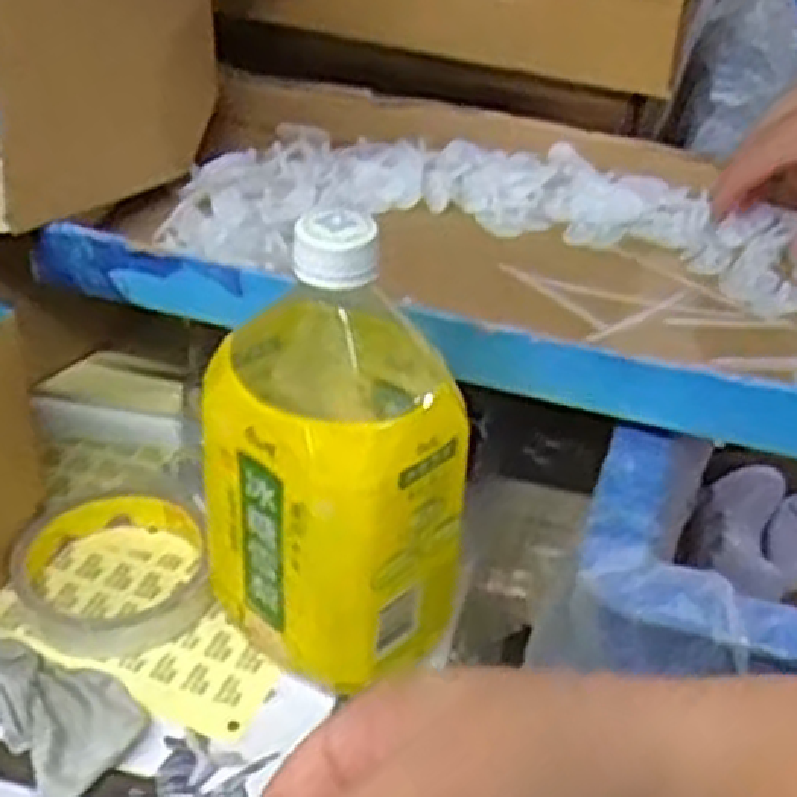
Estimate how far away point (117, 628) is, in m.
0.526
